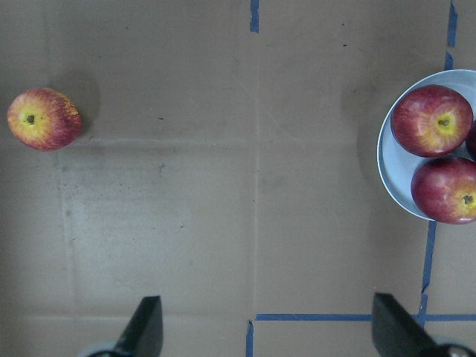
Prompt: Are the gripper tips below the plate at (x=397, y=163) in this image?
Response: Yes.

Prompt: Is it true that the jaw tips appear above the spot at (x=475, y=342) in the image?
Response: Yes.

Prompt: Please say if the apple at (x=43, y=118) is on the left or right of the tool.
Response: Hmm, left.

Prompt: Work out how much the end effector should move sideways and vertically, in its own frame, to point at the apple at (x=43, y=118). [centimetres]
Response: Move the gripper 22.2 centimetres left and 10.3 centimetres up.

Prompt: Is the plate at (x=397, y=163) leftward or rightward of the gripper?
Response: The plate at (x=397, y=163)? right.

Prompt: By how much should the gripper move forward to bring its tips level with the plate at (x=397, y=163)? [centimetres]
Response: Looks like 27.2 centimetres.

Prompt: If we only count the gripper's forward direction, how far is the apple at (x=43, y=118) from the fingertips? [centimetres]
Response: 21.7 centimetres or so.

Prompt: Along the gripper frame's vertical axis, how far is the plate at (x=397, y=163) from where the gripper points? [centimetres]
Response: In gripper coordinates, the vertical correction needed to align with the plate at (x=397, y=163) is 5.1 centimetres up.

